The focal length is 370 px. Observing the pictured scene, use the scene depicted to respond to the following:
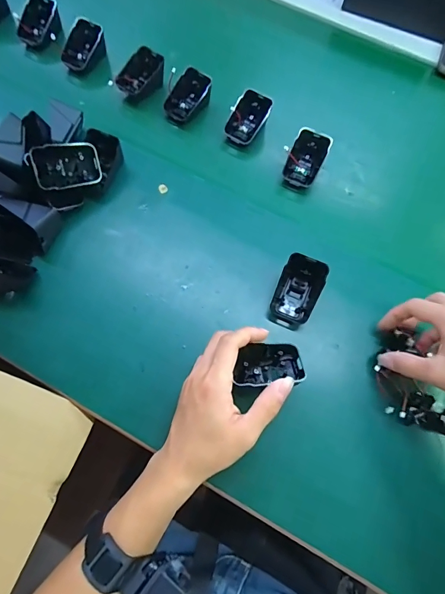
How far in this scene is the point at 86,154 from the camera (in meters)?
0.42

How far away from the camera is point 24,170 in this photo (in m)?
0.41

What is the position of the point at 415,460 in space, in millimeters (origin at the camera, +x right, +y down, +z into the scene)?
(187, 158, 354)

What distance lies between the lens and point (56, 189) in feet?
1.31

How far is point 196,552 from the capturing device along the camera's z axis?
40.7cm

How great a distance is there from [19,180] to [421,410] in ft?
1.61

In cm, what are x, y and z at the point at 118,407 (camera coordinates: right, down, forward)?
(-10.5, 11.2, 37.1)

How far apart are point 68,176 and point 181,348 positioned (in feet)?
0.77

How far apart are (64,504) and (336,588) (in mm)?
330

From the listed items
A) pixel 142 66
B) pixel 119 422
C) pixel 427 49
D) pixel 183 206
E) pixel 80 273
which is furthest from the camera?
pixel 427 49

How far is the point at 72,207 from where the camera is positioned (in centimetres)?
42.2

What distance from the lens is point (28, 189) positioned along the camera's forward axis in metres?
0.43

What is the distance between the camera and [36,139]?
1.337ft

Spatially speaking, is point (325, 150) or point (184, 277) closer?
point (184, 277)

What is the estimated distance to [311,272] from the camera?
386 millimetres

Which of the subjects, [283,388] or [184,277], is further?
[184,277]

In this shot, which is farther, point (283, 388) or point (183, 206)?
point (183, 206)

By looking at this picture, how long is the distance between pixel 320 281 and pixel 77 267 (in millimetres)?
266

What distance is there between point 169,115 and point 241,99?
10.1cm

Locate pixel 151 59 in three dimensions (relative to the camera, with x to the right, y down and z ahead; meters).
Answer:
(-0.097, -0.324, 0.501)

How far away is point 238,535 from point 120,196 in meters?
0.42

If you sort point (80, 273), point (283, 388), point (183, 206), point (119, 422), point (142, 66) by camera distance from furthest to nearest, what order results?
point (142, 66) → point (183, 206) → point (80, 273) → point (119, 422) → point (283, 388)

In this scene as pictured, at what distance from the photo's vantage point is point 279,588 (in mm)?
413
